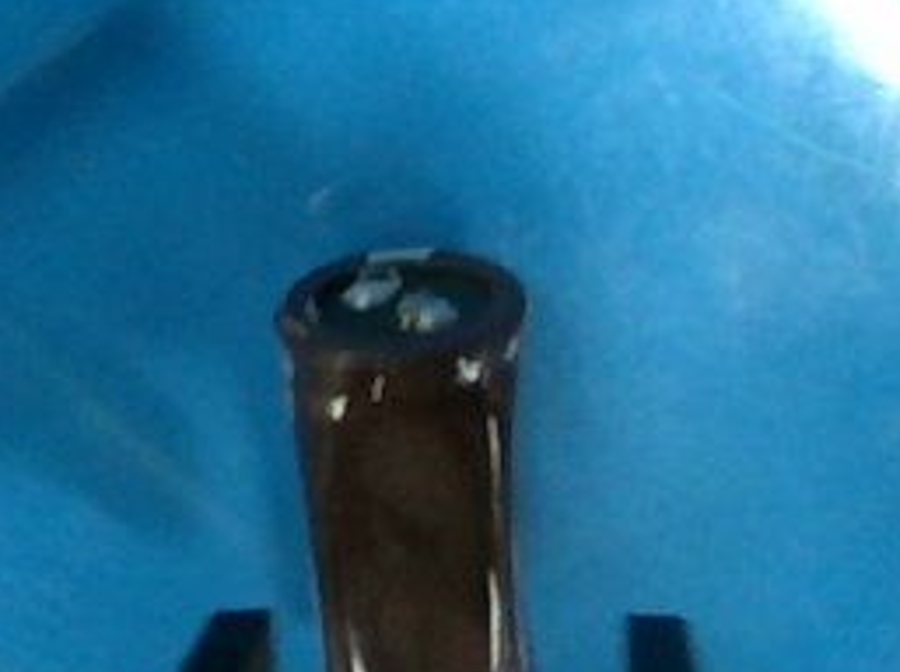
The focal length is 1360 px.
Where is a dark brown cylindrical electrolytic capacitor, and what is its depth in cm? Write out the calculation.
Pixel: (397, 334)
Opposite edges: (309, 514), (509, 510)
Apparent span = √((509 - 309)² + (514 - 510)²) = 200 px
Actual span ≈ 2.2 cm
Depth = focal length · actual span / apparent span = 1360 · 2.2 / 200 = 15.0 cm
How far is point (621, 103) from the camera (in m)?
0.168
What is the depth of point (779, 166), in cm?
17.3
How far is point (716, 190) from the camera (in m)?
0.174
